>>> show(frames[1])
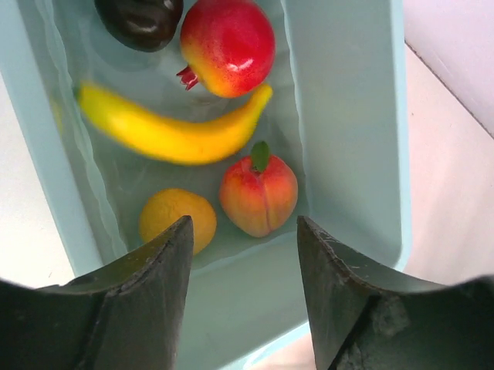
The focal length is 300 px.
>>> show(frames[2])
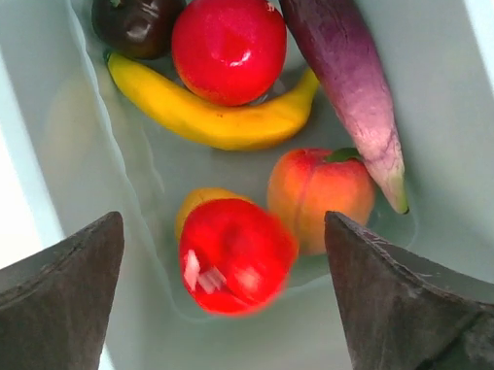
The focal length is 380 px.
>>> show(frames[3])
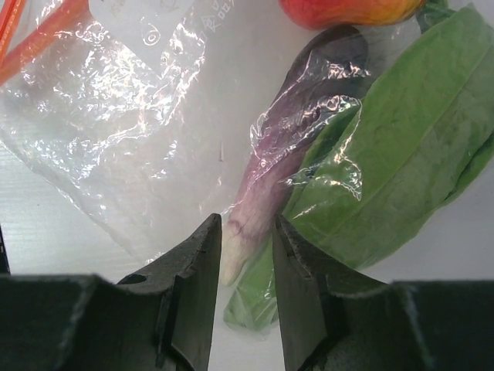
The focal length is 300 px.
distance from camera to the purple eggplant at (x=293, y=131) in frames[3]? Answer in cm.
17 cm
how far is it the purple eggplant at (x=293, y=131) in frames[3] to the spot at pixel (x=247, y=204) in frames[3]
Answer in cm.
5 cm
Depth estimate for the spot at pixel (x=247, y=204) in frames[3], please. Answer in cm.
19 cm
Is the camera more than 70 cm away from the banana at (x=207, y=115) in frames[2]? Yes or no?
no
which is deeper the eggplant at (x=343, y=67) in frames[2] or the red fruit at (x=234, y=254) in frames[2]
the eggplant
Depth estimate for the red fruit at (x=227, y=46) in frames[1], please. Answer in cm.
21 cm
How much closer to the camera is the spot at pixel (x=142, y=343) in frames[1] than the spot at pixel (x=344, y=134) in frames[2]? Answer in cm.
21 cm
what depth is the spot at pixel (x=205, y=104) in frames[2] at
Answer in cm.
27 cm
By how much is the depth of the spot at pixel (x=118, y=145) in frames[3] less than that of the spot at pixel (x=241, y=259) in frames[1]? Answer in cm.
6 cm
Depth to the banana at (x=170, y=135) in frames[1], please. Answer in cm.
22 cm
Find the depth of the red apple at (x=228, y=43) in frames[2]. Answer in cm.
23 cm
